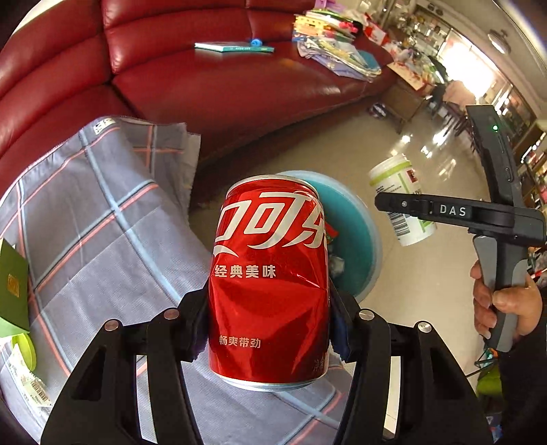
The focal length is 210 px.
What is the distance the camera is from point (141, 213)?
20.1 centimetres

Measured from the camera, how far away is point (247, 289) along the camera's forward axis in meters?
0.083

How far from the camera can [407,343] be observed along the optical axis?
0.061 meters

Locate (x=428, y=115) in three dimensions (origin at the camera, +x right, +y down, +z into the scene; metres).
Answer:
(2.491, -1.653, 2.219)

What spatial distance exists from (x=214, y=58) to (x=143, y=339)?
80.1 centimetres

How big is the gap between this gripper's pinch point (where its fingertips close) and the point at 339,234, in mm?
307

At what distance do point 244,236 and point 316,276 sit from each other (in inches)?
1.40

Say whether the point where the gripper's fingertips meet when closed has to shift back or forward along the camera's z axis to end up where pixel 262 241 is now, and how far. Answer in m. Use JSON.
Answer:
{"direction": "back", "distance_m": 0.040}

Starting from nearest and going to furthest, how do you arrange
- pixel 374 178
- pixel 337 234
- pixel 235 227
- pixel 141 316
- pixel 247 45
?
pixel 235 227
pixel 141 316
pixel 374 178
pixel 337 234
pixel 247 45

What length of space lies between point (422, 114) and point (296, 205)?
3.364 m

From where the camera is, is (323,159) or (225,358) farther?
(323,159)

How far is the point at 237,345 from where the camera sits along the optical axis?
74 millimetres

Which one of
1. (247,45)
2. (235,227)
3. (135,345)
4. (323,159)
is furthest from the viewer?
(323,159)

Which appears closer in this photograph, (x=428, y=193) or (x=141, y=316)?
(x=141, y=316)

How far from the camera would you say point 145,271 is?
0.175 m

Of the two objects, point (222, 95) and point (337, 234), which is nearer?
point (337, 234)

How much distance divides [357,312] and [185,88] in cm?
58.4

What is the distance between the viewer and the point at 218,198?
2.556 feet

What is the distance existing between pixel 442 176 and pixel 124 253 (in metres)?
2.118

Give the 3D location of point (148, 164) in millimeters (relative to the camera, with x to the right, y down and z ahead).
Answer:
(-221, -109, 339)

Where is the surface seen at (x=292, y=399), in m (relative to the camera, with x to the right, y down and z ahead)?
(0.024, 0.165, 0.144)

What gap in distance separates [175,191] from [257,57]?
2.041 feet

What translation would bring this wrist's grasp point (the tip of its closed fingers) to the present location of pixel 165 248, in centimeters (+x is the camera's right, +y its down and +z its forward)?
(-10.0, -0.9, 6.0)

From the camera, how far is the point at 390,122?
1.515m

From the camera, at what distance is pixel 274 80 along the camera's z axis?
54.7 cm

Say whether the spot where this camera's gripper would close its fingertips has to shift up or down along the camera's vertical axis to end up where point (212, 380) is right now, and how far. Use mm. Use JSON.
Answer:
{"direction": "down", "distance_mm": 104}

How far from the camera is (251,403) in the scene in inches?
5.40
